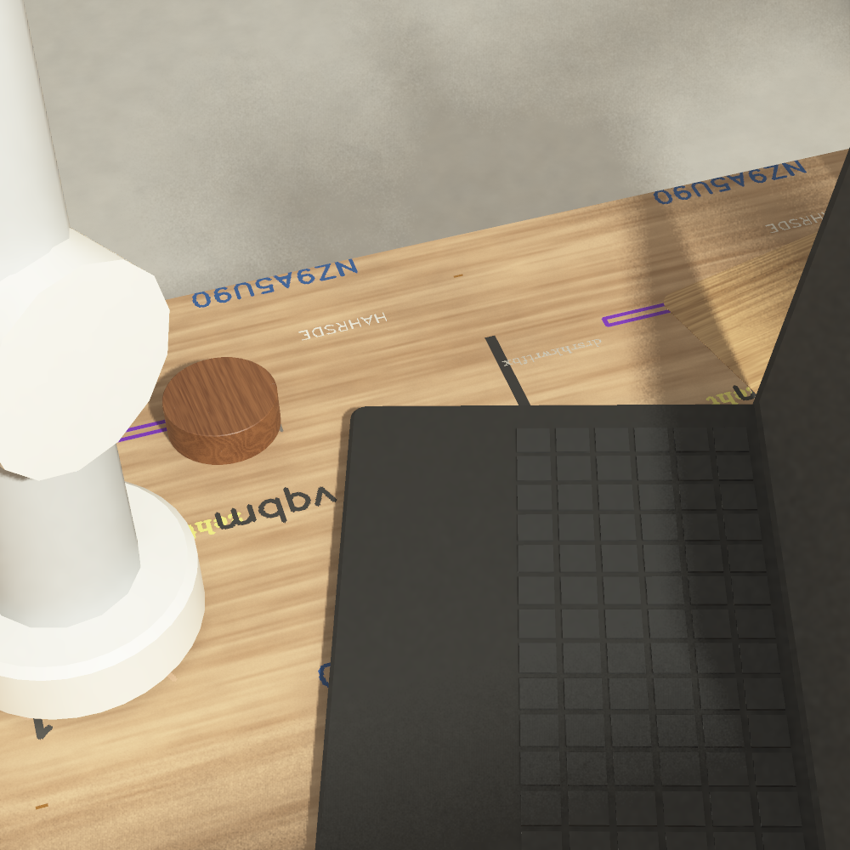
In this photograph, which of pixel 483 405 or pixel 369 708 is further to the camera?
pixel 483 405

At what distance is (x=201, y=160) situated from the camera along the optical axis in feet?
7.895

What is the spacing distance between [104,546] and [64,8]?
208.4cm

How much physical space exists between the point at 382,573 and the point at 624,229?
0.291 meters

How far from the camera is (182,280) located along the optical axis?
7.312ft

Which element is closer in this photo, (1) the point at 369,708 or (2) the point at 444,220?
(1) the point at 369,708

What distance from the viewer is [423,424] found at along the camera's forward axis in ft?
2.914

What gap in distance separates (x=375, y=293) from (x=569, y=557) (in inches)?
8.82

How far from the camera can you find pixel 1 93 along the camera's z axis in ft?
1.975

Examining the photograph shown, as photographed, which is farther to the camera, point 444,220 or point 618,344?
point 444,220

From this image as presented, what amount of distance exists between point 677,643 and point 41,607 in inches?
10.72

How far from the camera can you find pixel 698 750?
2.447ft

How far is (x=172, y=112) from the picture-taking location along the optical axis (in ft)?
8.161

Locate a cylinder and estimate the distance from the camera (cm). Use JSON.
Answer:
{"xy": [222, 410], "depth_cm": 88.8}

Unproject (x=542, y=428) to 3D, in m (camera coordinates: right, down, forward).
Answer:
(0.057, 0.002, 0.882)

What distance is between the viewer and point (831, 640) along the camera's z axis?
72.5 centimetres

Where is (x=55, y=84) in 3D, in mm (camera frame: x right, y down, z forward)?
(-519, -478, 2547)

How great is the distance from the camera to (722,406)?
0.890 meters
